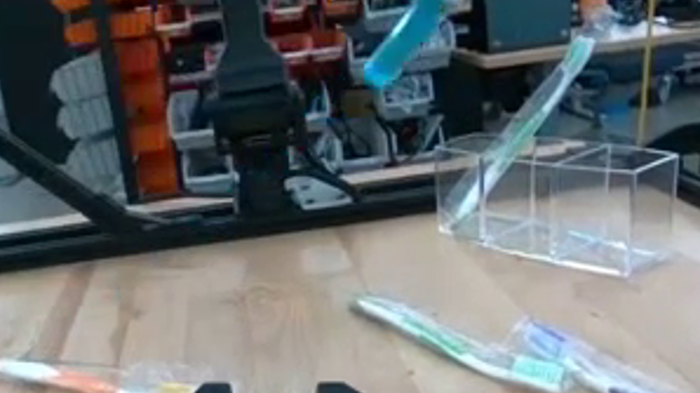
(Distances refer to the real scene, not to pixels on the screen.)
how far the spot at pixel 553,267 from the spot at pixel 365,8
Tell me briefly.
About 6.1 feet.
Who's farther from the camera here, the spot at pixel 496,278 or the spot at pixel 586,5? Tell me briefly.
The spot at pixel 586,5 is farther.
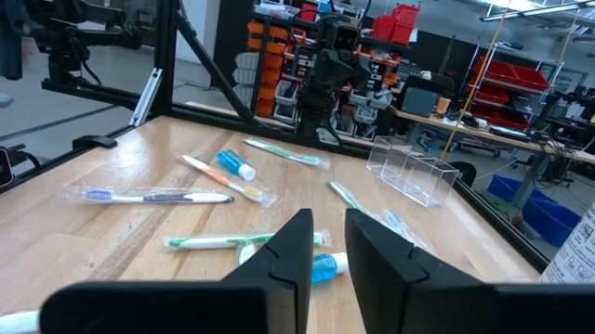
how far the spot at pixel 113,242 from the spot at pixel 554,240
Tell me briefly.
About 10.6 feet.
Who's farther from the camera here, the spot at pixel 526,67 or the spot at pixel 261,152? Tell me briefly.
The spot at pixel 526,67 is farther.
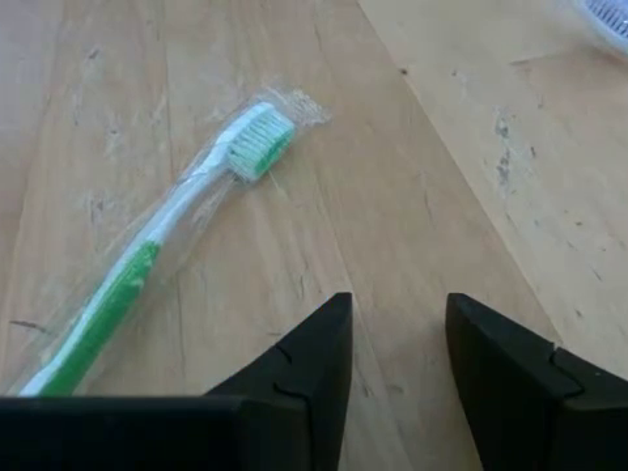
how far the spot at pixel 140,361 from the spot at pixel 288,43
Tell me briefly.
About 0.5 feet.
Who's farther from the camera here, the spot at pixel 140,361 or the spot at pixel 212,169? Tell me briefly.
The spot at pixel 212,169 is farther.
